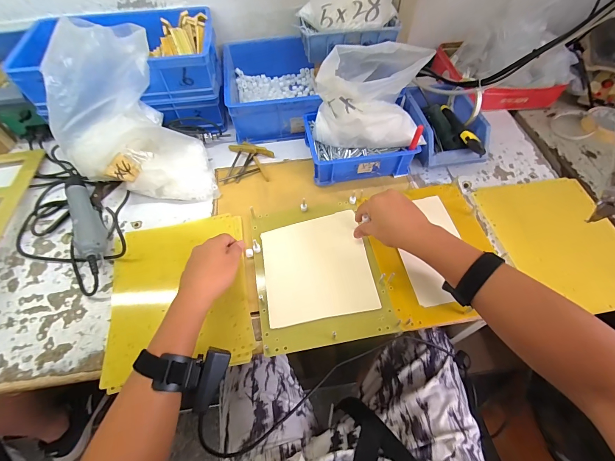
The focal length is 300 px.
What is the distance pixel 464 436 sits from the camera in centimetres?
45.3

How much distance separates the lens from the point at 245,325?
43.2 cm

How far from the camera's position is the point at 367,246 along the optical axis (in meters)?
0.504

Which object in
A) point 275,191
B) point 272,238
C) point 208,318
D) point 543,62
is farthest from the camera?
point 543,62

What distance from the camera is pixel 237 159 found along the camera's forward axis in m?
0.613

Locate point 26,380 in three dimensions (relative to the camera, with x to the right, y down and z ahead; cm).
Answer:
(-37.2, 19.9, 40.0)

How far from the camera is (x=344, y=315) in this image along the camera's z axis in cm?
44.8

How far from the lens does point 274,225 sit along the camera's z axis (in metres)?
0.535

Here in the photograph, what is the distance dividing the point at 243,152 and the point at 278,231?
0.203 m

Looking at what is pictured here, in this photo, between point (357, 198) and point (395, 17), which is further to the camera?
point (395, 17)

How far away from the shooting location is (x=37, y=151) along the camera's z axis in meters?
0.633

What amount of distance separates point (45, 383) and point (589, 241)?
84.6 centimetres

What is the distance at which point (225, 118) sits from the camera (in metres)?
0.654

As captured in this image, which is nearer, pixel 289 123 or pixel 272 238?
pixel 272 238

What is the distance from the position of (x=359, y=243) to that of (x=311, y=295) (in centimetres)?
12.0

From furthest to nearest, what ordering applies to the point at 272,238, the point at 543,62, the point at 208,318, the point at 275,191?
the point at 543,62
the point at 275,191
the point at 272,238
the point at 208,318

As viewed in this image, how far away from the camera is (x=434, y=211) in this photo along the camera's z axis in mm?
539

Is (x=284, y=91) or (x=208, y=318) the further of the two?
(x=284, y=91)

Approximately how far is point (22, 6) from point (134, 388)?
0.766m

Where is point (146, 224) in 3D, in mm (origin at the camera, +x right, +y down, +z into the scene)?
(-288, -10, 544)

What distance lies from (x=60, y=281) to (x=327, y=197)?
46.0cm

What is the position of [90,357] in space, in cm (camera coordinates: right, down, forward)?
(-29.8, 17.5, 41.6)

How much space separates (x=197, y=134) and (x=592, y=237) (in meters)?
0.738
